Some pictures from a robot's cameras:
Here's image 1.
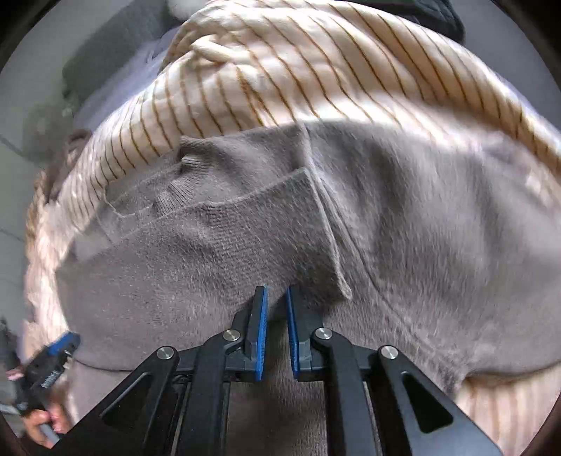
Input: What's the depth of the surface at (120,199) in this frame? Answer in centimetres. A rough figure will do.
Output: approx. 19 cm
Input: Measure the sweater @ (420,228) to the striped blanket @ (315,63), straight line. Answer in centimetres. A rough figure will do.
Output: approx. 15 cm
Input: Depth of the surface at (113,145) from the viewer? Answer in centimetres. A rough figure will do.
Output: approx. 18 cm
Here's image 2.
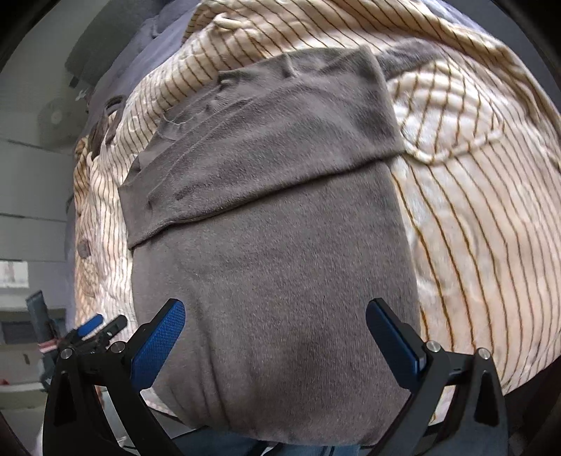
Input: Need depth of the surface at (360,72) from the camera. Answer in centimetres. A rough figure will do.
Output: approx. 17 cm
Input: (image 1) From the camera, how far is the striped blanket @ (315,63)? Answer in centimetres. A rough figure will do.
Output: approx. 13 cm
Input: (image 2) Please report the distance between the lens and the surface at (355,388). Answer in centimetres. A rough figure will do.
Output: approx. 13 cm
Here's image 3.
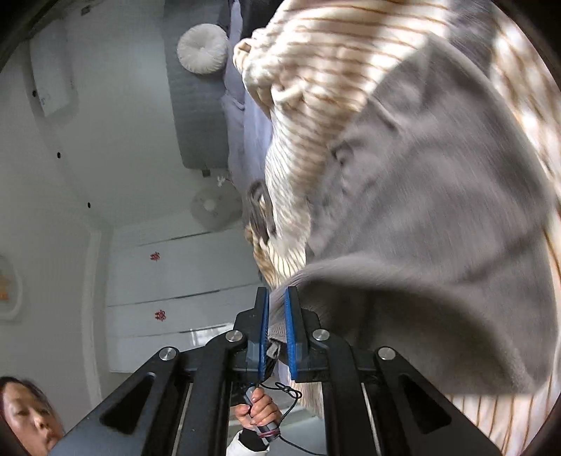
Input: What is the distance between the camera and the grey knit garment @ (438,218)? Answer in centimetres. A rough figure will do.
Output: approx. 12 cm
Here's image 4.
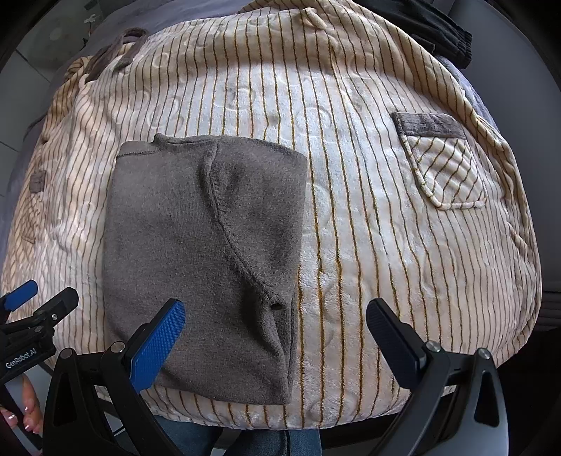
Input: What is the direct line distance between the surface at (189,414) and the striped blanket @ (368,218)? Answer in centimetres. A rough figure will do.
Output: approx. 33 cm
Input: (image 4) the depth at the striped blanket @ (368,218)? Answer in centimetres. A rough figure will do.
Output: approx. 23 cm
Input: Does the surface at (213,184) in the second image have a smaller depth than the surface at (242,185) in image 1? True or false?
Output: false
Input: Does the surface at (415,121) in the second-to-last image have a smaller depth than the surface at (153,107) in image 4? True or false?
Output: true
